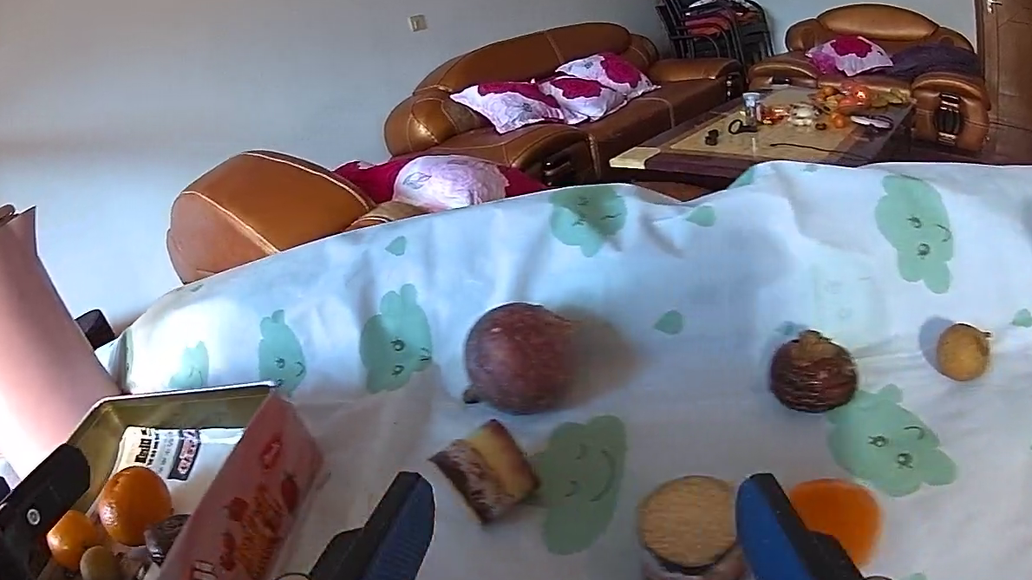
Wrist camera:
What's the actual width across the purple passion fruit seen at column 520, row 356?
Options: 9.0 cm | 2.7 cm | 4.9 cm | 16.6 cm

4.9 cm

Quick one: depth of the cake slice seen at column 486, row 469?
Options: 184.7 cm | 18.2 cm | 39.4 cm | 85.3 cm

18.2 cm

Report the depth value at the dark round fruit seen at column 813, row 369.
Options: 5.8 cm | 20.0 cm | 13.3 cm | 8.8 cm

20.0 cm

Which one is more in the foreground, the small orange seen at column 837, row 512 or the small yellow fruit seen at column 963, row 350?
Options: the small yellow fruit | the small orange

the small orange

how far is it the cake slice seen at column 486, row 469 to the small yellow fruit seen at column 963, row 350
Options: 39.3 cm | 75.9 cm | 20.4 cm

20.4 cm

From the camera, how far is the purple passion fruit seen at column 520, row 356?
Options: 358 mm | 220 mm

220 mm

